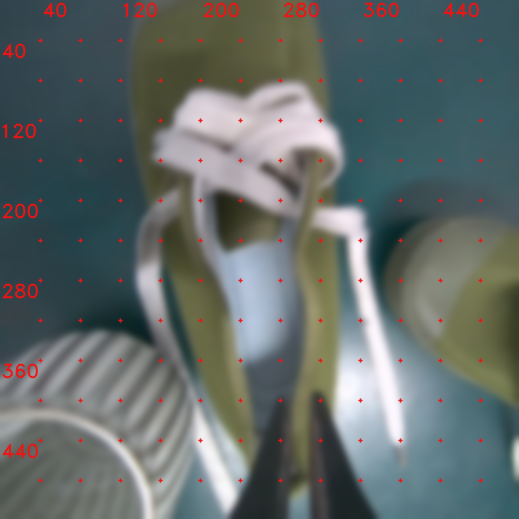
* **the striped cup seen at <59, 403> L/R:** left
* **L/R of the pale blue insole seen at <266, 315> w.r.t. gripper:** left
